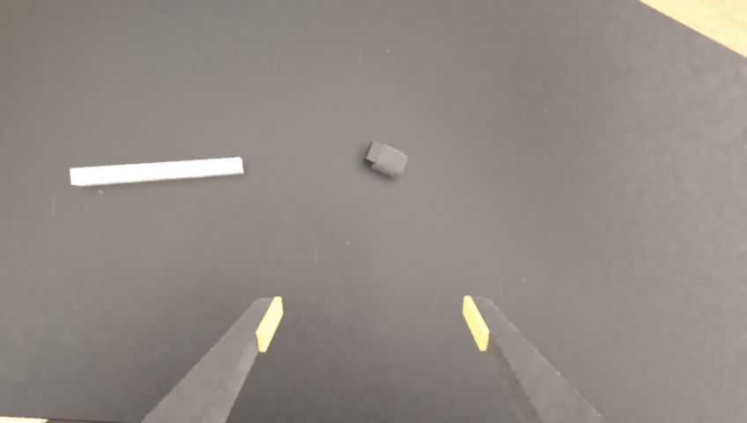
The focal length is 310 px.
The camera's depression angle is 74°.
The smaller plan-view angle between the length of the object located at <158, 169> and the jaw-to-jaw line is 8°.
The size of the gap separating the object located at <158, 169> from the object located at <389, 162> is 4 in.
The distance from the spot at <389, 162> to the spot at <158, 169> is 8 in.
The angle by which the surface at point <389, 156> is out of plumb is 89°.
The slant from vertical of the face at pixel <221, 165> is 90°.
